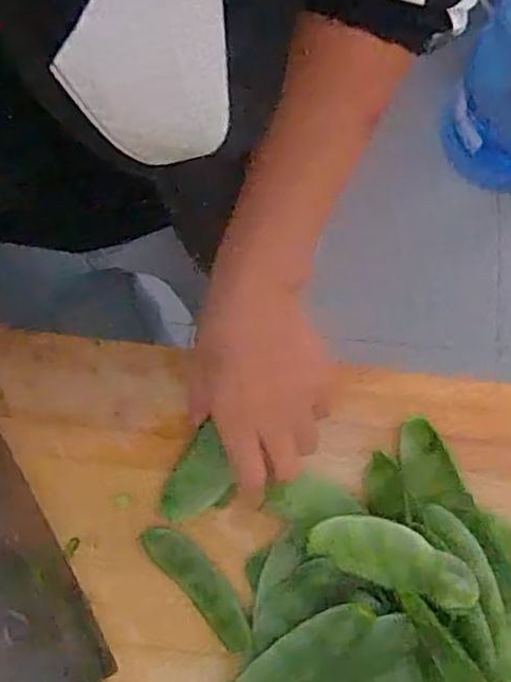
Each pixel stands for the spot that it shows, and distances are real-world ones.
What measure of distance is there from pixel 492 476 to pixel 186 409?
0.205 m

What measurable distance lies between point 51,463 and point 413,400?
0.778ft

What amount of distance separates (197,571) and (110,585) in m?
0.053

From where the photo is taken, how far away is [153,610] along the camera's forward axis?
37.3 centimetres

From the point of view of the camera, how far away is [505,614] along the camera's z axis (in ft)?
1.149

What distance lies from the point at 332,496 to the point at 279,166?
0.194 meters

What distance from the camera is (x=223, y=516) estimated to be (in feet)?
1.291

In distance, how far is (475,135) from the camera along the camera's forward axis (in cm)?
122.1

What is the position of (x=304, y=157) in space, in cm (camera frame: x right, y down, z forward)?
(2.3, -8.7, 31.9)

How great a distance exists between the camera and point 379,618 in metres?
0.349

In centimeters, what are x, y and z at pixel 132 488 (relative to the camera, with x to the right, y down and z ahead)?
(-7.7, 9.3, 39.8)

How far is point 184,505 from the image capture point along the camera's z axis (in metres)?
0.396

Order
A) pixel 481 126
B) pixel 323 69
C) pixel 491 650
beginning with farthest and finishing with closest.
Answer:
pixel 481 126 > pixel 491 650 > pixel 323 69

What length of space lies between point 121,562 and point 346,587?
138 mm

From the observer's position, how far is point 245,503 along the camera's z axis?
395mm

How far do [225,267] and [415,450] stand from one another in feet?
0.545

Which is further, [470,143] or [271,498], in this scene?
[470,143]

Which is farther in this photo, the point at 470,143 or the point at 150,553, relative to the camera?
the point at 470,143

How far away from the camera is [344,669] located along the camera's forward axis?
1.137ft

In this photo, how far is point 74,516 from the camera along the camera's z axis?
15.26 inches

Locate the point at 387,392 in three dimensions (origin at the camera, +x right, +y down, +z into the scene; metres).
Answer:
(0.089, 0.035, 0.430)

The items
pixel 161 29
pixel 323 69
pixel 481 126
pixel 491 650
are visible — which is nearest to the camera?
pixel 161 29
